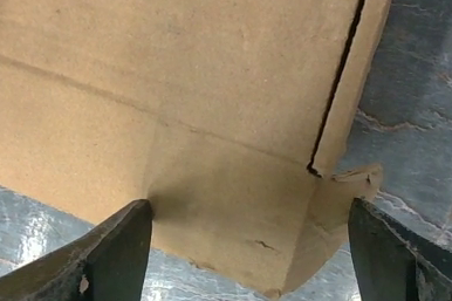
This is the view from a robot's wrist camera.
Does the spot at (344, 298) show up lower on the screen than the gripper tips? yes
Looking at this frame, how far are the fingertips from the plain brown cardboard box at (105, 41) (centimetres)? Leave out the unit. 6.9
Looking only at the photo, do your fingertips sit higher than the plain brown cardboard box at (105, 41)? no
